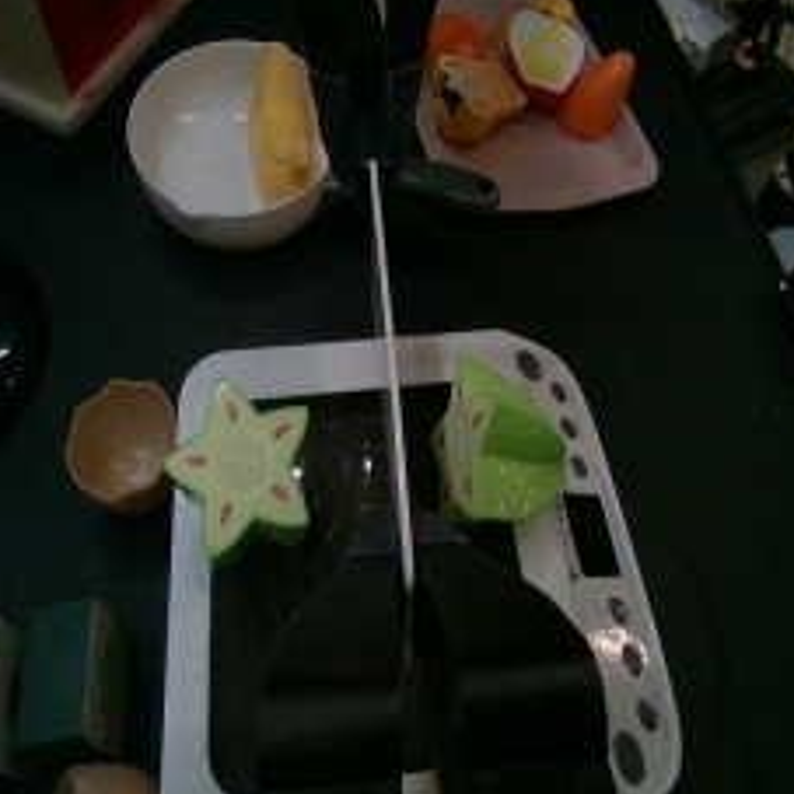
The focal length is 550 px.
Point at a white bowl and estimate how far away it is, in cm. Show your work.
Pixel: (187, 124)
Opposite edges: (174, 57), (273, 242)
Size in pixels = sqrt((273 - 174)^2 + (242 - 57)^2) = 210 px
Real size: about 10.4 cm
Distance from the camera = focal length * real size / size in pixels = 550 * 10.4 / 210 = 27.2 cm
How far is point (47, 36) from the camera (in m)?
0.273
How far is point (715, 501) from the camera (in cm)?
23.2
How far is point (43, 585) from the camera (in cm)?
20.1
